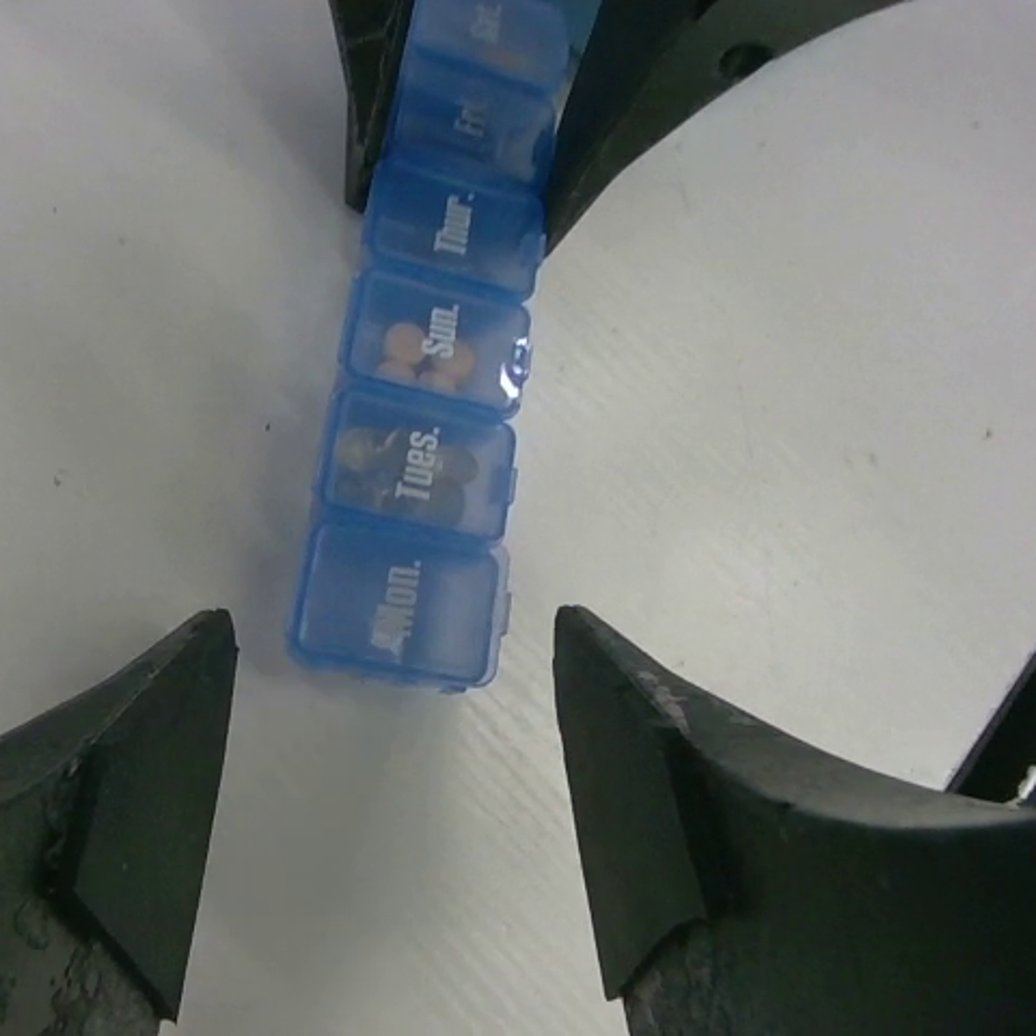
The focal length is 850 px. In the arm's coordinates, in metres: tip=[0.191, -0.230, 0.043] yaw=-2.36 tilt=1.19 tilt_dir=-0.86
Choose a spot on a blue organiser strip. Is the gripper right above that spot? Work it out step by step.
Blue organiser strip: at (402, 598)
Going straight down, the gripper lands at: (377, 636)
Offset right in the picture ≈ 0.005 m
Offset up in the picture ≈ 0.008 m
Picture right, in the arm's axes = (cos(yaw), sin(yaw)) = (cos(-2.36), sin(-2.36)) = (-0.710, -0.704)
Picture up, in the arm's axes = (-sin(yaw), cos(yaw)) = (0.704, -0.710)
Move = offset right × picture right + offset up × picture up = 0.005 × (-0.710, -0.704) + 0.008 × (0.704, -0.710) = (0.002, -0.009) m
Goal = tip + move = (0.191, -0.230) + (0.002, -0.009) = (0.193, -0.239) m
Length of the move = √(0.002² + (-0.009)²) = 0.009 m
Lined up (within 0.02 m)? 0.009 < 0.02, so yes
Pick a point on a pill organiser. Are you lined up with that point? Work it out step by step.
Pill organiser: at (426, 335)
Going straight down, the gripper lands at: (377, 636)
Offset right in the picture ≈ 0.010 m
Offset up in the picture ≈ 0.064 m
Picture right, in the arm's axes = (cos(yaw), sin(yaw)) = (cos(-2.36), sin(-2.36)) = (-0.710, -0.704)
Picture up, in the arm's axes = (-sin(yaw), cos(yaw)) = (0.704, -0.710)
Move = offset right × picture right + offset up × picture up = 0.010 × (-0.710, -0.704) + 0.064 × (0.704, -0.710) = (0.038, -0.052) m
Goal = tip + move = (0.191, -0.230) + (0.038, -0.052) = (0.229, -0.282) m
Length of the move = √(0.038² + (-0.052)²) = 0.064 m
Lined up (within 0.02 m)? 0.064 ≥ 0.02, so no
